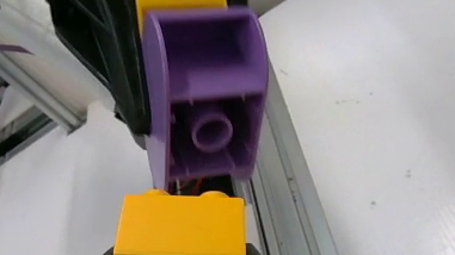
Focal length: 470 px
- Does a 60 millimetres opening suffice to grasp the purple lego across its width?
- Yes
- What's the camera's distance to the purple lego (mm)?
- About 138 millimetres
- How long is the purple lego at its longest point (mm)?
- About 52 millimetres
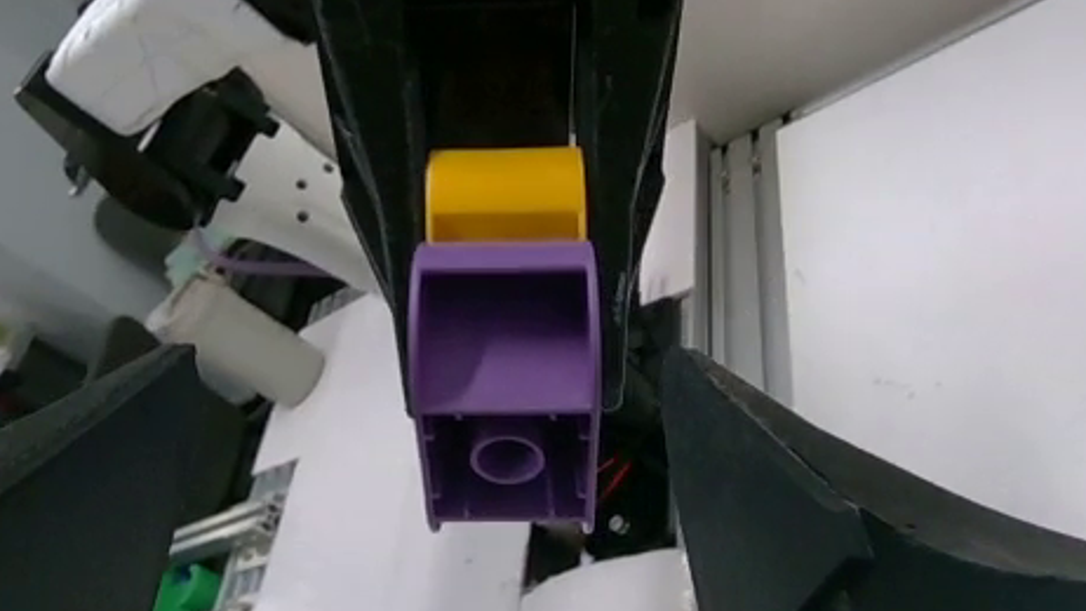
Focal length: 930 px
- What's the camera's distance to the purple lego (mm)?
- About 161 millimetres
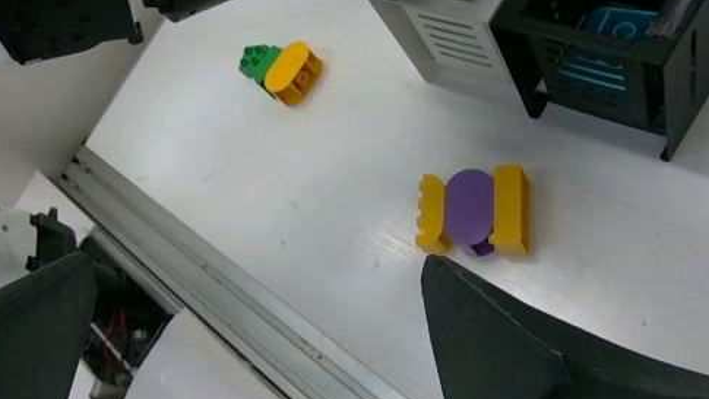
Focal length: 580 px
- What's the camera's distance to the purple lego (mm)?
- About 444 millimetres
